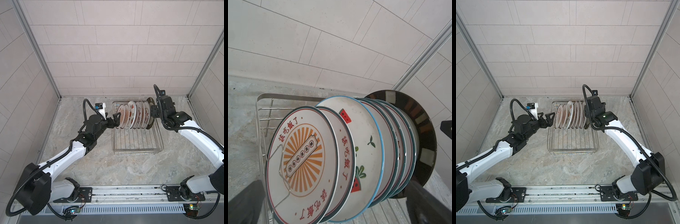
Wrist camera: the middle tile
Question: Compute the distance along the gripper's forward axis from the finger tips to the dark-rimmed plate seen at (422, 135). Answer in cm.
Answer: 17.2

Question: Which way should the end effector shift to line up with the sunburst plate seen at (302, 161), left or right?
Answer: left

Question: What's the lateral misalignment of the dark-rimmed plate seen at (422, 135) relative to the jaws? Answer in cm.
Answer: right by 17.6

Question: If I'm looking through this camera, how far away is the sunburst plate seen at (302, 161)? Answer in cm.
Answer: 26.0

